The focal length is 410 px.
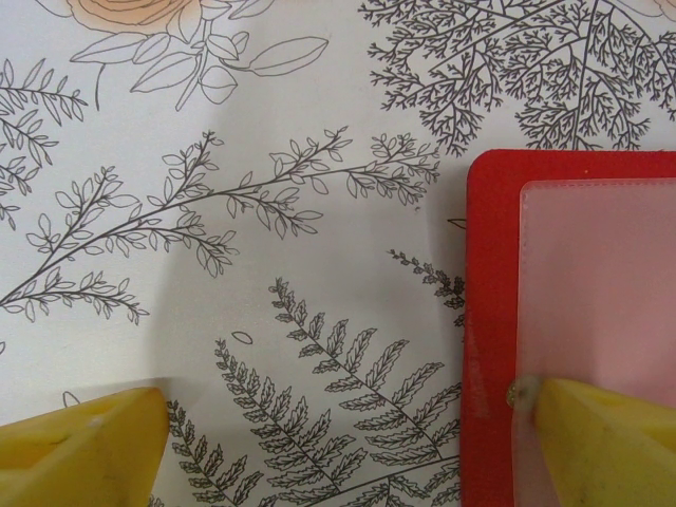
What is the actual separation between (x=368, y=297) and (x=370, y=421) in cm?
2.9

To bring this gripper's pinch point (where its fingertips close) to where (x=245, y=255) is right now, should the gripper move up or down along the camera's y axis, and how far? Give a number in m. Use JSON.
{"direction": "up", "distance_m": 0.034}

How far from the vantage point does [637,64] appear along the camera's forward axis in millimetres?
103

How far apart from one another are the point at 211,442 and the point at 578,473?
78mm

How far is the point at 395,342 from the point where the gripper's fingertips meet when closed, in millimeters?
18

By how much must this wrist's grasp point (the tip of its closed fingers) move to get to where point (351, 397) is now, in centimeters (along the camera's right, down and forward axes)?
(0.0, -0.1, 0.3)

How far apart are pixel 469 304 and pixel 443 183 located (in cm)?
3.0

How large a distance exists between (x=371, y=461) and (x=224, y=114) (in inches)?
3.56

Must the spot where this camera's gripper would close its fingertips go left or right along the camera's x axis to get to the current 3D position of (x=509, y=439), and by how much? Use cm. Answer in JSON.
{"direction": "right", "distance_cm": 3.6}

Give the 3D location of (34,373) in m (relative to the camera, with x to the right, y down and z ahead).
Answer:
(-0.073, 0.028, 0.097)

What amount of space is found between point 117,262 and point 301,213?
46mm

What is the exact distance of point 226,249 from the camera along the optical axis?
0.099 meters

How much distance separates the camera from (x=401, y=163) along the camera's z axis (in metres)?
0.101

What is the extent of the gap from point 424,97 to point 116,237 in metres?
0.083

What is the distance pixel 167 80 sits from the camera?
10.2 cm

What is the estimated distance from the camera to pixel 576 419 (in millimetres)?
78

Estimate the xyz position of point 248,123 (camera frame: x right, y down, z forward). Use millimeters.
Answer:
(-23, -32, 102)

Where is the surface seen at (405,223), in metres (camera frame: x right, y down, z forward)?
(0.015, -0.007, 0.100)

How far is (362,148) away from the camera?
101mm

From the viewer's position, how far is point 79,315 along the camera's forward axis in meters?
0.098

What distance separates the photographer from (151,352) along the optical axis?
0.097 metres

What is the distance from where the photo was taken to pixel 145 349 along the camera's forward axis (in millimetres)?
97
